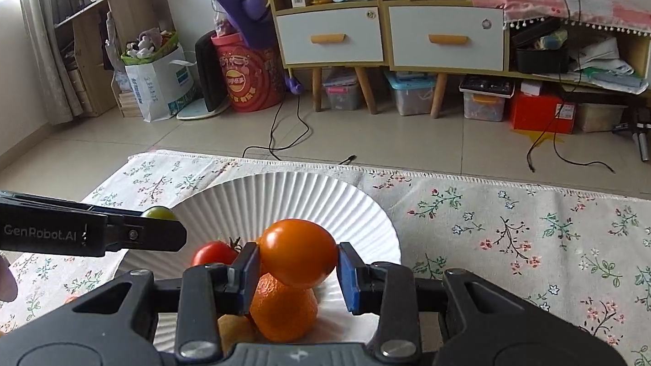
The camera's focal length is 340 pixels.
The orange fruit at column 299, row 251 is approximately 1.2 inches in width.
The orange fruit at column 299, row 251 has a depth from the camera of 5.2 inches.
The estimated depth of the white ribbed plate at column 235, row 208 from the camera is 11.5 inches.
